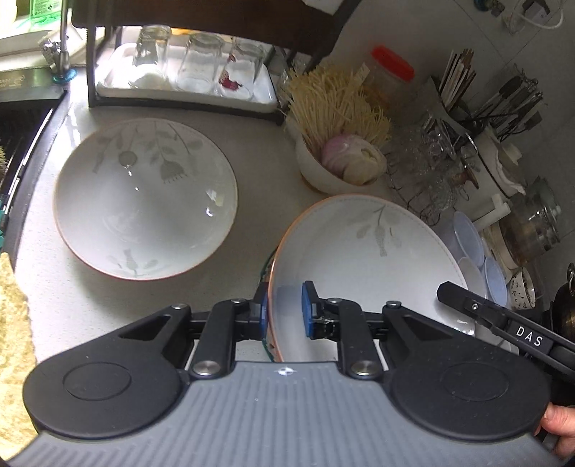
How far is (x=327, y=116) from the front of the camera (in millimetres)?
297

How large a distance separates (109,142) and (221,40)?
21.3cm

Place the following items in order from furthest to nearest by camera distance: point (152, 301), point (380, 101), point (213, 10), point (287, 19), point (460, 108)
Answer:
point (460, 108) → point (380, 101) → point (287, 19) → point (213, 10) → point (152, 301)

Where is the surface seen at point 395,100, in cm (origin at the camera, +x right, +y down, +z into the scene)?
(21.1, -24.7, 46.0)

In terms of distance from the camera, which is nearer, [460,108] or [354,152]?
[354,152]

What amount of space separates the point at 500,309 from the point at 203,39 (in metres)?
0.447

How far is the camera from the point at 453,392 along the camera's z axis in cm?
4.4

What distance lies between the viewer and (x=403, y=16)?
14.10 inches

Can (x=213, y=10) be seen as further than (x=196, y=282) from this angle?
Yes

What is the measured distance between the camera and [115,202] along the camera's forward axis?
0.766 ft

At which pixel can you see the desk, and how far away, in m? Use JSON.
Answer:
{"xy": [251, 143], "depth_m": 0.357}

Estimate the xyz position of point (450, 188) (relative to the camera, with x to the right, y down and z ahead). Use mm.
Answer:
(269, -62, 385)

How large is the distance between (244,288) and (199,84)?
0.305 meters

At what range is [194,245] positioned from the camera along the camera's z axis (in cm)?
24.1

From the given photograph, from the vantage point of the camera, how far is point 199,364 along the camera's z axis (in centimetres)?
6.1

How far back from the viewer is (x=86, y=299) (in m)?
0.184

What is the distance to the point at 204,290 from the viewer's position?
0.240 metres

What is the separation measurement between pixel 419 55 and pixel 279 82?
321 mm
